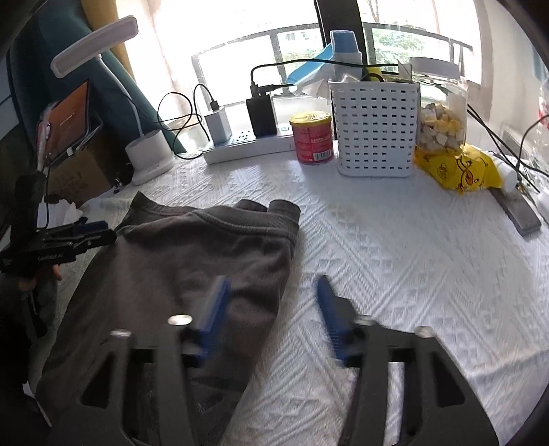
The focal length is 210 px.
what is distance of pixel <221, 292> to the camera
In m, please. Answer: 0.091 metres
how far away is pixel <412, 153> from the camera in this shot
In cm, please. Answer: 19.2 centimetres
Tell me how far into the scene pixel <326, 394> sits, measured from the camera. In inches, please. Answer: 3.7 inches
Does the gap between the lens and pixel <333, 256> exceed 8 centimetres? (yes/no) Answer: Yes
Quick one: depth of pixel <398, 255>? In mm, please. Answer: 152 millimetres
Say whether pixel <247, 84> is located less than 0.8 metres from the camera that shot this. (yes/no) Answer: No
